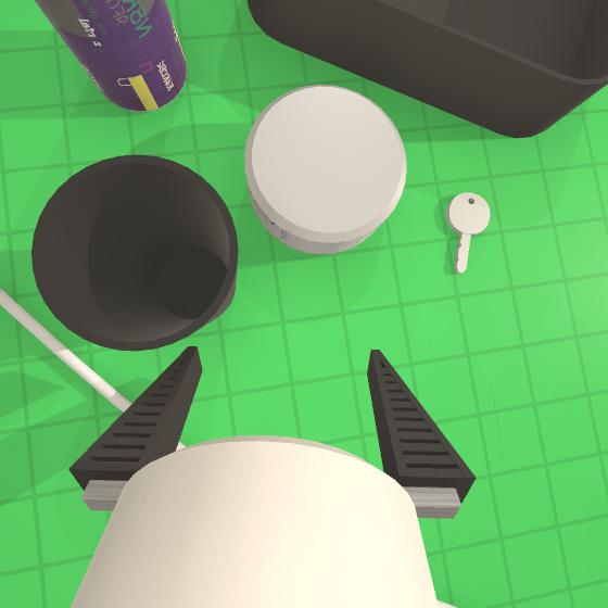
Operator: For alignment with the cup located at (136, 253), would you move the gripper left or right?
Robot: left
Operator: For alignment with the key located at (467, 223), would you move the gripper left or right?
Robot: right
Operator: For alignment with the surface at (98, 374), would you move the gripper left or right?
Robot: left
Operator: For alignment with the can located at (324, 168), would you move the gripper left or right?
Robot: right
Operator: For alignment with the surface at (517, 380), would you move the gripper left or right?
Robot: right
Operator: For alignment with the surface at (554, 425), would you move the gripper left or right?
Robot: right
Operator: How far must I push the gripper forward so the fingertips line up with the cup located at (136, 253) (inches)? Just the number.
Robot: 1.4
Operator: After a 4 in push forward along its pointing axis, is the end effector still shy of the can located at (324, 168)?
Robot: Nope.
